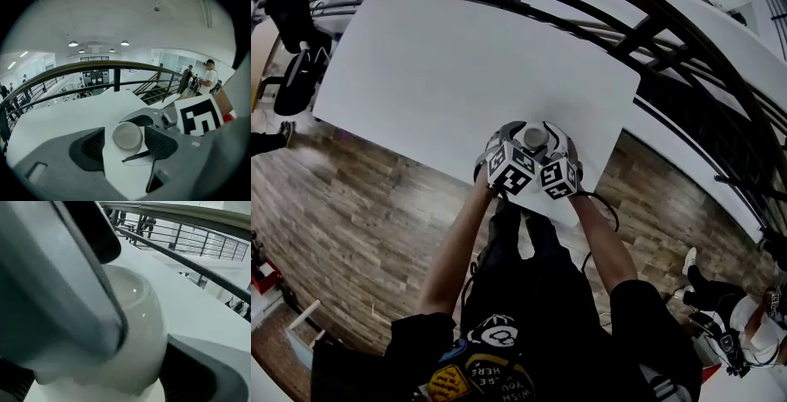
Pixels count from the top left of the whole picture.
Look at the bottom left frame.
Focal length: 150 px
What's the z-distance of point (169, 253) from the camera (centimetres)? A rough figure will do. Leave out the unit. 68
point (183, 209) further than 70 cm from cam no
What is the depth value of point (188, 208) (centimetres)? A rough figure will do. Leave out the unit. 49
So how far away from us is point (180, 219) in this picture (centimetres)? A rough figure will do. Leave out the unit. 55
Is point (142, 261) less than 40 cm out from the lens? no
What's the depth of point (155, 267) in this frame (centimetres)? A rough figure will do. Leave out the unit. 52
